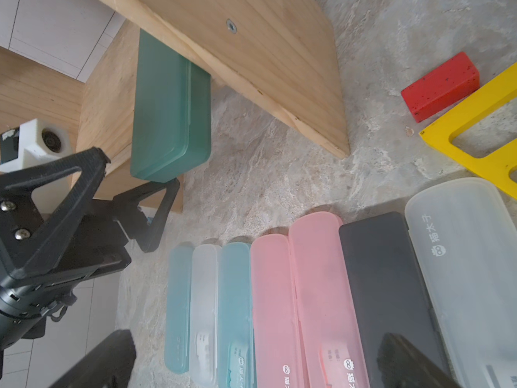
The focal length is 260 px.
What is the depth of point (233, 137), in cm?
50.8
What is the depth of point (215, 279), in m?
0.47
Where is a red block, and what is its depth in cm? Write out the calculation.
Position in the image: (449, 83)
Endpoints: (431, 71), (452, 104)
Apparent span = sqrt((452 - 431)^2 + (104 - 71)^2) = 39 px
Actual span ≈ 3.8 cm
Distance = focal length * actual span / apparent span = 260 * 3.8 / 39 = 25.3 cm
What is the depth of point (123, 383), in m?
0.09
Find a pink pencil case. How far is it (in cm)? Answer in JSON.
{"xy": [334, 352], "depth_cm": 29.6}
